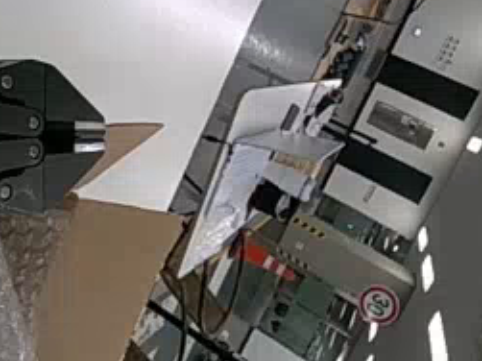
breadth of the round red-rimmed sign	0.4 meters
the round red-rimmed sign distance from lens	4.7 meters
